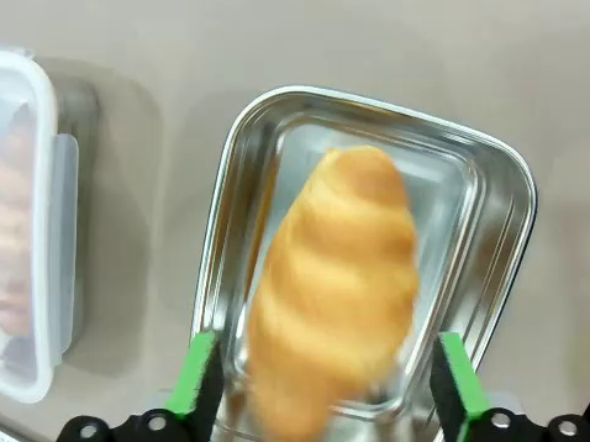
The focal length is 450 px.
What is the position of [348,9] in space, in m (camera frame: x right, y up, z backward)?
(0.025, 0.105, -0.204)

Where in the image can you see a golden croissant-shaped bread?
(335,293)

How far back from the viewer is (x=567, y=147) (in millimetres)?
205

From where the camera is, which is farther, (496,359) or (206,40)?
(496,359)

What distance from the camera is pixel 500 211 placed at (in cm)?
18.4

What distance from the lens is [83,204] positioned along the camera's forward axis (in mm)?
246

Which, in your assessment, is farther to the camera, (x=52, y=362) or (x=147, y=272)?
(x=147, y=272)

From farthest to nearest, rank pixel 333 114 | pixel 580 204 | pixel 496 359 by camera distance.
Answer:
pixel 496 359 → pixel 580 204 → pixel 333 114

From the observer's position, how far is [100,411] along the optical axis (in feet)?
0.938

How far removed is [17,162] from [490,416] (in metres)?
0.242

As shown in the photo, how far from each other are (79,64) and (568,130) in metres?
0.273

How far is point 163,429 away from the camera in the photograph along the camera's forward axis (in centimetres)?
9.3

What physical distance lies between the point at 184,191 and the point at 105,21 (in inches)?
4.28

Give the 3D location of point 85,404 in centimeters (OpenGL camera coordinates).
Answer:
(-15.6, -13.4, -28.6)

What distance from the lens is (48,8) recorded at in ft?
0.725

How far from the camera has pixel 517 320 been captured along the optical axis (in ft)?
0.759

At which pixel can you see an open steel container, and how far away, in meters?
[490,242], 0.190 meters

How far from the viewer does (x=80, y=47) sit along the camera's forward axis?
22.5cm

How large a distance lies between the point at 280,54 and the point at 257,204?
7.6 centimetres
